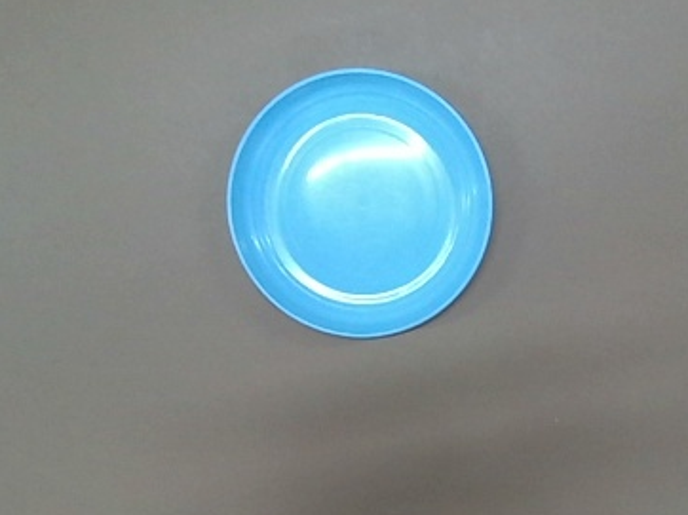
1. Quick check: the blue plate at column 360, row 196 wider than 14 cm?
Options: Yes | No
Yes
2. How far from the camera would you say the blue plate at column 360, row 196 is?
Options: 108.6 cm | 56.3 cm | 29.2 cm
56.3 cm
